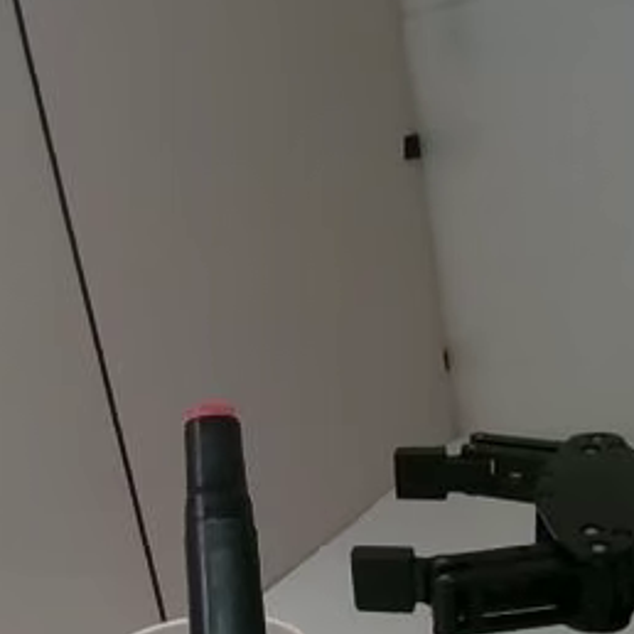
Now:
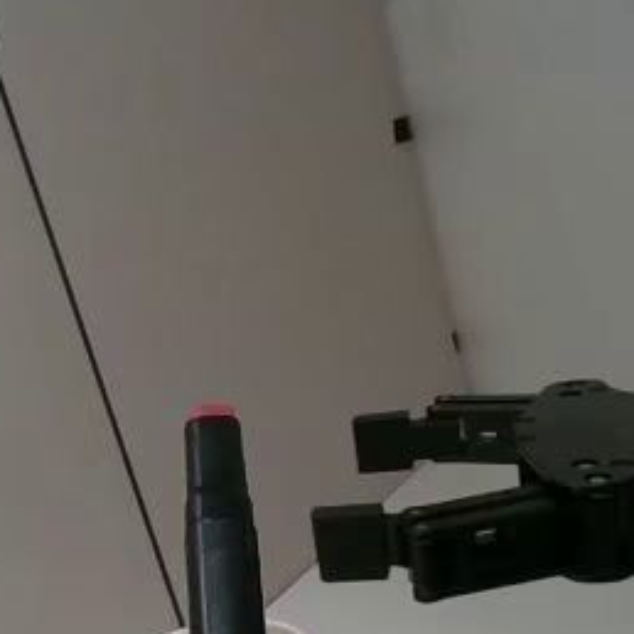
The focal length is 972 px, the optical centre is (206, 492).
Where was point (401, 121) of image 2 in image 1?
[412, 138]
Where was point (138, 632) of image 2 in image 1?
[130, 618]
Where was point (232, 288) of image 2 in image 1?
[237, 288]
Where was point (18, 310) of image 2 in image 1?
[30, 290]
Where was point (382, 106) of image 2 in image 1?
[393, 125]
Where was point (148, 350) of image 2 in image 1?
[152, 341]
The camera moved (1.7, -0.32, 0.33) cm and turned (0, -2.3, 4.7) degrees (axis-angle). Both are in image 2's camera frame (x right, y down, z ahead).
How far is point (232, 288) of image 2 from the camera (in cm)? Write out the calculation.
Same point in image 1: (237, 288)
Lens distortion: small
Without the rotation = (237, 288) rotated by (0, 2.3, -4.7) degrees = (259, 284)
Shift in x = 259 − 232 = 27 px
Pixels from centre = 259 − 206 = 53 px
Depth = (focal length × move right − pixels from centre × move ahead) / shift = (972 × 1.7 − 53 × 0.33) / 27 = (1652.4 − 17.49) / 27 = 1634.91 / 27 = 60.6 cm
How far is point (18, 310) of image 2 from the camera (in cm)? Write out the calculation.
Same point in image 1: (30, 290)
Lens distortion: small
Without the rotation = (30, 290) rotated by (0, 2.3, -4.7) degrees = (54, 305)
Shift in x = 54 − 18 = 36 px
Pixels from centre = 54 − 206 = -152 px
Depth = (focal length × move right − pixels from centre × move ahead) / shift = (972 × 1.7 − (-152) × 0.33) / 36 = (1652.4 − (-50.16)) / 36 = 1702.56 / 36 = 47.3 cm
